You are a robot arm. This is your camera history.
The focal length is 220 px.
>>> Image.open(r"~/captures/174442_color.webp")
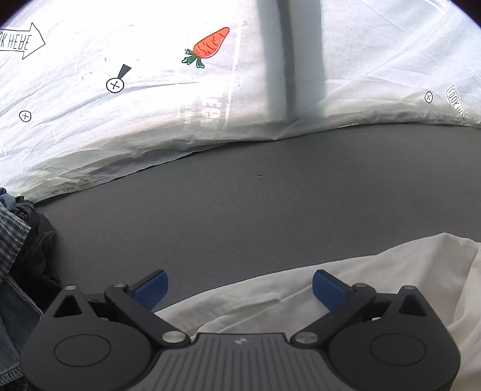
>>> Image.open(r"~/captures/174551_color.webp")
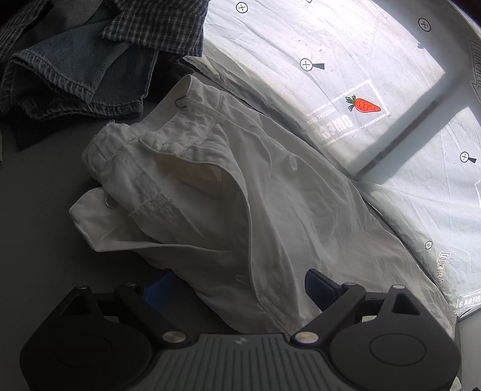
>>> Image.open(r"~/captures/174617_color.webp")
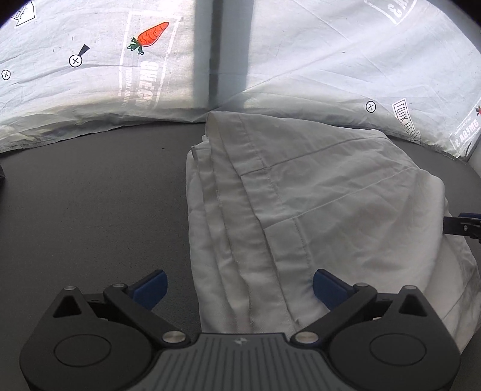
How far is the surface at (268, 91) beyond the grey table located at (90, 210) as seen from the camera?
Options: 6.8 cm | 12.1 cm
12.1 cm
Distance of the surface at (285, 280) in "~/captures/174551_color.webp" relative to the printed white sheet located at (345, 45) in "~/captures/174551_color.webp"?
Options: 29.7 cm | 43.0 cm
43.0 cm
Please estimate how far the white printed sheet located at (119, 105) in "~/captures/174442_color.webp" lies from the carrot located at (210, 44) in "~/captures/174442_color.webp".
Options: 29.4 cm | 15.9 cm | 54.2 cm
15.9 cm
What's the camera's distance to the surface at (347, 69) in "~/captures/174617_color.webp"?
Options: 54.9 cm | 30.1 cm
30.1 cm
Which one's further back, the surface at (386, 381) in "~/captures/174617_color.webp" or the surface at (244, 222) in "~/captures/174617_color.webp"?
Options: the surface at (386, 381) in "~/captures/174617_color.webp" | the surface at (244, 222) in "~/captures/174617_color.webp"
the surface at (244, 222) in "~/captures/174617_color.webp"
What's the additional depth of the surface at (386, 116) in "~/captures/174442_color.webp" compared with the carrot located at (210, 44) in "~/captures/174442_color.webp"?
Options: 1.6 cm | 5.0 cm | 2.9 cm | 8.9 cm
8.9 cm
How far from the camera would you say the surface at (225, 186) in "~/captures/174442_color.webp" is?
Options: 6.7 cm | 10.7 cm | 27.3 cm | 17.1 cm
27.3 cm
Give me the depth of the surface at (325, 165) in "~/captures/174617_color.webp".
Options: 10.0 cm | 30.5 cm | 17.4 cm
17.4 cm
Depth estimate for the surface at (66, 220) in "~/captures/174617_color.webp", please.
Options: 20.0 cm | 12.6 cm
20.0 cm
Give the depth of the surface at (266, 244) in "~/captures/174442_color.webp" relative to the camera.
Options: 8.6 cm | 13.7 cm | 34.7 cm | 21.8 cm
21.8 cm
